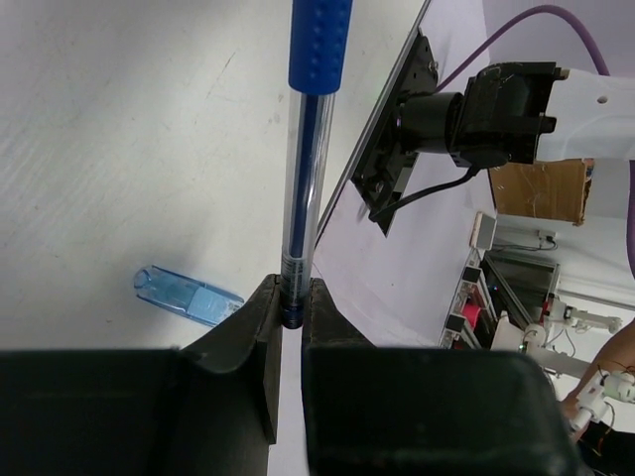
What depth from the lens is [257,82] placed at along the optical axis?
0.267 metres

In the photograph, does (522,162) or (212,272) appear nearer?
(212,272)

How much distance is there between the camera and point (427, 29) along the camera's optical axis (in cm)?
45.0

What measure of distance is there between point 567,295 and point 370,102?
2.933 meters

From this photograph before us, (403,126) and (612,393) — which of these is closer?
(403,126)

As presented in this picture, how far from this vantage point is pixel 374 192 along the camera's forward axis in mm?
411

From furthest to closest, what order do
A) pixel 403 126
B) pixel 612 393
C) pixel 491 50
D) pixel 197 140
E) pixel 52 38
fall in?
1. pixel 612 393
2. pixel 491 50
3. pixel 403 126
4. pixel 197 140
5. pixel 52 38

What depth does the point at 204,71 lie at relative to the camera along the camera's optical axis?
233 mm

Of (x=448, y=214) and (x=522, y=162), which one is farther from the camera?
(x=448, y=214)

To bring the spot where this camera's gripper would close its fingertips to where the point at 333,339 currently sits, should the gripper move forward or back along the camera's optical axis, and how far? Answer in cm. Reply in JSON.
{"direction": "back", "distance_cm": 6.5}

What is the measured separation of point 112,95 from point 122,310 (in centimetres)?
11.6

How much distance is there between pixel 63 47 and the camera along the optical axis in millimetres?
174

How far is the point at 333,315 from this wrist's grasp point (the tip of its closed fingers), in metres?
0.050

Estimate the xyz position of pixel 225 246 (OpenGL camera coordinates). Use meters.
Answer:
(-0.059, -0.003, -0.273)

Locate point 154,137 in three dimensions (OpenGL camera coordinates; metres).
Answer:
(-0.087, 0.058, -0.216)

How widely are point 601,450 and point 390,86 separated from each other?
0.965 metres

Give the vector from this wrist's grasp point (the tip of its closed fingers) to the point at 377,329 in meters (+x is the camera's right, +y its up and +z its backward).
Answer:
(0.092, -0.097, -0.353)

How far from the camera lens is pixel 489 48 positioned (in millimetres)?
634

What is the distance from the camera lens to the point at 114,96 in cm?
19.5

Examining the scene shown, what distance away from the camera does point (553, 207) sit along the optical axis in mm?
781

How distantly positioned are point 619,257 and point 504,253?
2.121ft

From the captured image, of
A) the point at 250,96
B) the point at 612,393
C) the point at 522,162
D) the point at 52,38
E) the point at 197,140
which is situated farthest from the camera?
the point at 612,393

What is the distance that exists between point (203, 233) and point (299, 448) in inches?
10.38

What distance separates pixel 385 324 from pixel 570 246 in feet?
7.859

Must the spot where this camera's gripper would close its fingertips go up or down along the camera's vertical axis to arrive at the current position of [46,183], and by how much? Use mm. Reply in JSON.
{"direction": "up", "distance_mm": 44}

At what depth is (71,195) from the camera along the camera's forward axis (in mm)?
189

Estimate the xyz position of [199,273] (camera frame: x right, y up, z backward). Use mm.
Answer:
(-73, -21, -259)
